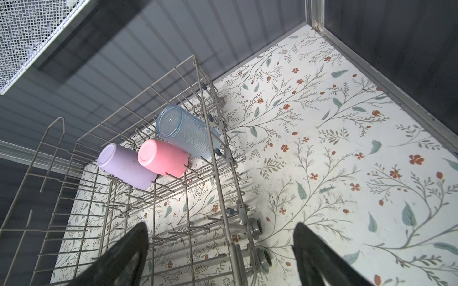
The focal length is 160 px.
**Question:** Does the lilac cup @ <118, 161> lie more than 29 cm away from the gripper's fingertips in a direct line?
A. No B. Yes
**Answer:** B. Yes

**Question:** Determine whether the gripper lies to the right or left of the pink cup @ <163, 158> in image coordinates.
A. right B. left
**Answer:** A. right

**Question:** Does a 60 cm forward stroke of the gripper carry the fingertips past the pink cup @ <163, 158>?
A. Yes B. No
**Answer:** A. Yes

